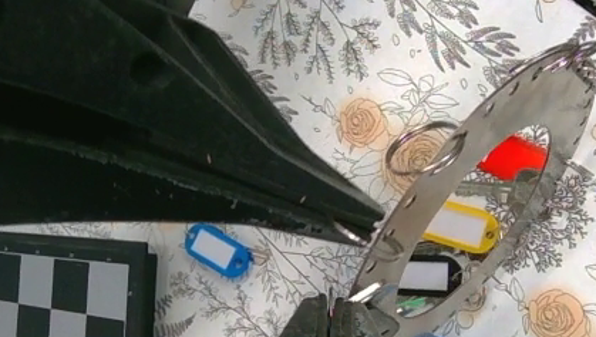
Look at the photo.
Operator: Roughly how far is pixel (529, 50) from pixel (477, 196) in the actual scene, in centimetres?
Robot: 7.7 cm
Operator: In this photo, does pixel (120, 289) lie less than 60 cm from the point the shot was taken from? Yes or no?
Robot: yes
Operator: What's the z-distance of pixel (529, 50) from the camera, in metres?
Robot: 0.302 m
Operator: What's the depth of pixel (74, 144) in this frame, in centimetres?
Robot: 12.6 cm
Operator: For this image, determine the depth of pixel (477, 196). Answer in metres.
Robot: 0.295 m
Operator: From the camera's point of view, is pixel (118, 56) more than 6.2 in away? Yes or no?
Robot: no
